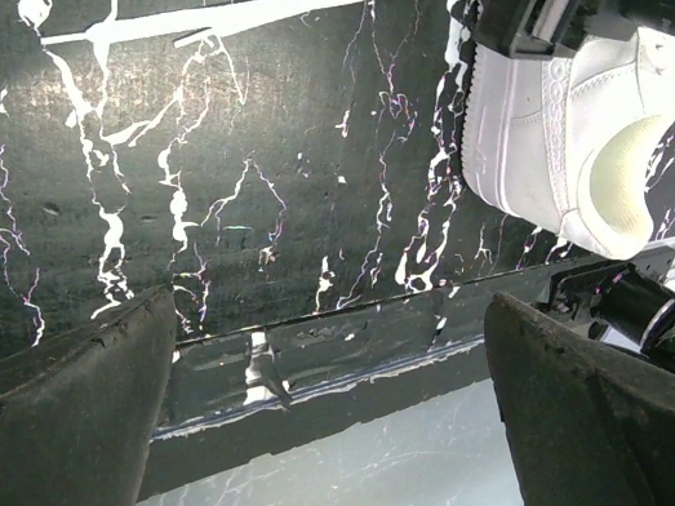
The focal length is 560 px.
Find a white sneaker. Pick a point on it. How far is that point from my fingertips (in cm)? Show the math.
Where the fingertips would meet: at (328, 294), depth ≈ 14.9 cm
White sneaker: at (569, 118), depth ≈ 29.4 cm
Forward = object depth − fingertip depth = 29.4 − 14.9 = 14.5 cm
Right of the fingertips ≈ 12.6 cm
Down from the fingertips ≈ -7.6 cm
Total distance = √(forward² + right² + down²) = √(14.5² + 12.6² + (-7.6)²) = 20.7 cm
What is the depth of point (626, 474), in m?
0.076
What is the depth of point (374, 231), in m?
0.367
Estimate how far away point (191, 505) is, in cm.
39.9
